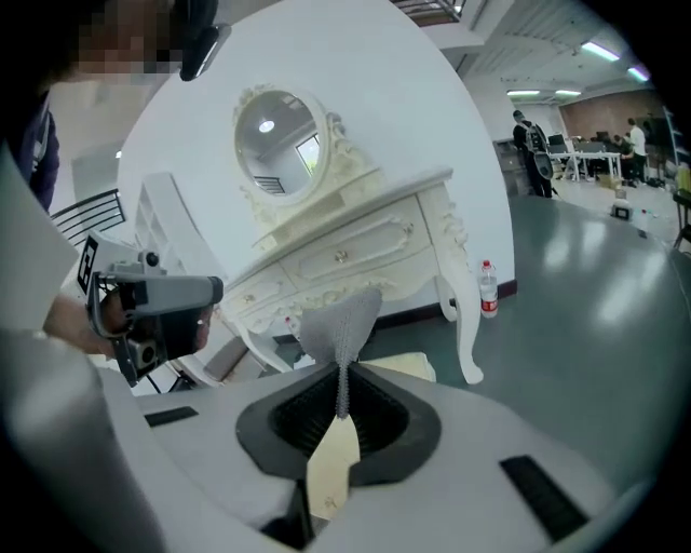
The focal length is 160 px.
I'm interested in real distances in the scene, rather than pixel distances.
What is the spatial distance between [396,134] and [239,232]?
1007 millimetres

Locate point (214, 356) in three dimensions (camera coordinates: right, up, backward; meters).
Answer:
(-0.862, -0.514, -0.843)

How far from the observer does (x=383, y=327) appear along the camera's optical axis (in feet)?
3.353

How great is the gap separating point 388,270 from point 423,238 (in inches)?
4.28

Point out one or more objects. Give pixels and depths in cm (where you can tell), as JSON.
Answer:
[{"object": "bottle", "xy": [487, 288], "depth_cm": 63.2}, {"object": "cloth", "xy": [338, 318]}, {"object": "seat", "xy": [403, 366], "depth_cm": 32.1}, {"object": "white dressing table", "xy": [356, 242], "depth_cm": 35.6}]

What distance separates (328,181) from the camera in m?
0.659

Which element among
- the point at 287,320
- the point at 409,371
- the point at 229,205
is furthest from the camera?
the point at 287,320

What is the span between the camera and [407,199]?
0.992ft

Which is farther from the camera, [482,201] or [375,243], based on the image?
[482,201]

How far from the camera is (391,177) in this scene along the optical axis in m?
0.596

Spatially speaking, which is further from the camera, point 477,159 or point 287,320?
point 287,320

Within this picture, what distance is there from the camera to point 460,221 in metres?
0.292

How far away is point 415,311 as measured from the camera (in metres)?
0.911

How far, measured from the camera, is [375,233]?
334mm

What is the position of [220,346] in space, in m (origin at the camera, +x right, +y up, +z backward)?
(-0.859, -0.464, -0.920)

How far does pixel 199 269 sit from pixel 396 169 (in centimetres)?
137.7

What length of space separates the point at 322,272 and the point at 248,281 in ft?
0.936

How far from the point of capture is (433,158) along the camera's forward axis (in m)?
0.521
